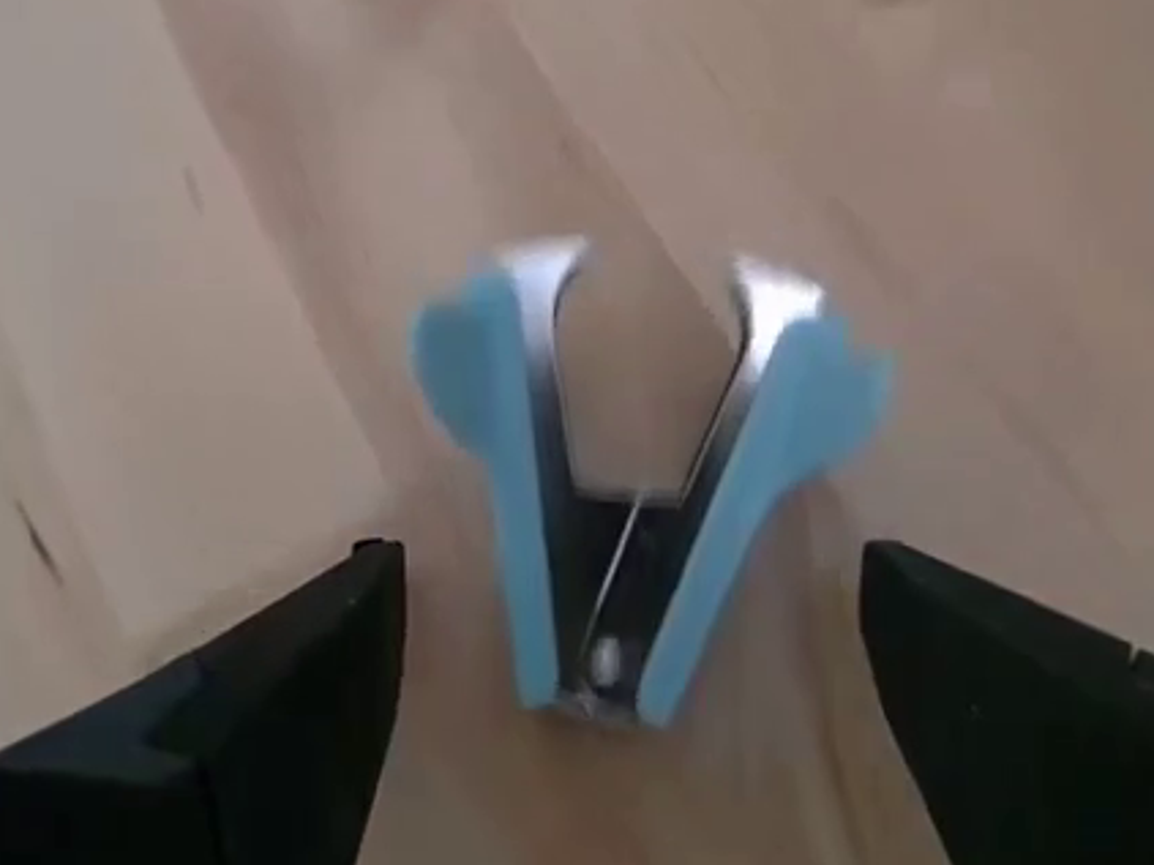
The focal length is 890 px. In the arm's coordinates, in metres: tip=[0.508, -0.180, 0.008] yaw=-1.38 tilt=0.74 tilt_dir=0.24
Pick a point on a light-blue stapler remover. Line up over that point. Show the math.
Light-blue stapler remover: at (533, 555)
Where the gripper would land: (642, 588)
Error right in the image ≈ -0.013 m
Error up in the image ≈ 0.002 m
Image right, in the arm's axes = (cos(yaw), sin(yaw)) = (cos(-1.38), sin(-1.38)) = (0.190, -0.982)
Image up, in the arm's axes = (-sin(yaw), cos(yaw)) = (0.982, 0.190)
Move = error right × image right + error up × image up = -0.013 × (0.190, -0.982) + 0.002 × (0.982, 0.190) = (-0.001, 0.013) m
New position = tip + move = (0.508, -0.180) + (-0.001, 0.013) = (0.507, -0.167) m
Length of the move = √((-0.001)² + 0.013²) = 0.013 m
Lined up before the move (within 0.02 m)? 0.013 < 0.02, so yes
